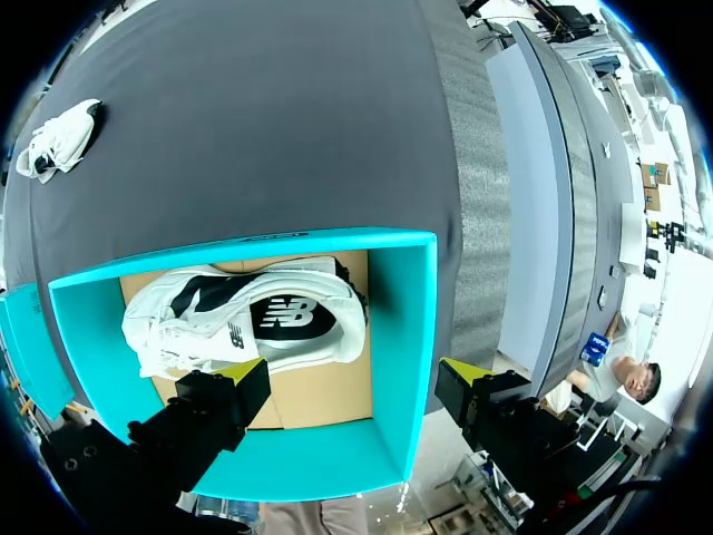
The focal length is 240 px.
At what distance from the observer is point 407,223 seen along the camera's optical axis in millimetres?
285

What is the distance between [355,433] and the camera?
29.8 centimetres

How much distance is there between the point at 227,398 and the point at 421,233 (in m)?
0.13

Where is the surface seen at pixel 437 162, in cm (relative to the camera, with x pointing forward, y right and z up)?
(27.8, 11.1, 14.9)

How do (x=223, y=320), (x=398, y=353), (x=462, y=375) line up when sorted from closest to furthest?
(x=462, y=375) < (x=223, y=320) < (x=398, y=353)

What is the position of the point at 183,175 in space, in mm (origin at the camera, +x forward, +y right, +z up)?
(210, -207, 118)

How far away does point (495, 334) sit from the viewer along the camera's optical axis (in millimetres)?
370

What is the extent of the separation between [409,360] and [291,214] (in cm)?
19.4

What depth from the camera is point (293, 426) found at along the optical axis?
301mm

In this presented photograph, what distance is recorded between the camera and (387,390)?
0.821 ft

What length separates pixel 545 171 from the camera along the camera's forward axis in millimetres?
450

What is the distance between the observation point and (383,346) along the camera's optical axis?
0.826ft

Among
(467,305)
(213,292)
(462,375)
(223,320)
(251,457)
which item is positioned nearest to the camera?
(462,375)

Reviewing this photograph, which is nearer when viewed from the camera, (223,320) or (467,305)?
(223,320)

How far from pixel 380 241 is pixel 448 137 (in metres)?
0.25

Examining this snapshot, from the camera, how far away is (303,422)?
30.4 centimetres

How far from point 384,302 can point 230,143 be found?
0.25 m

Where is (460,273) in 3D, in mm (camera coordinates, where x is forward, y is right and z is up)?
(322, 156, -1)

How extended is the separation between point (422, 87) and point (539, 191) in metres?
0.49

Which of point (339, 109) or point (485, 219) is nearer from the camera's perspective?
point (339, 109)

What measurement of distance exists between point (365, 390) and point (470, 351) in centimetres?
19.5

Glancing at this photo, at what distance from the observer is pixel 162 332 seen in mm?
154

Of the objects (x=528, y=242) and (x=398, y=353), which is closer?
(x=398, y=353)
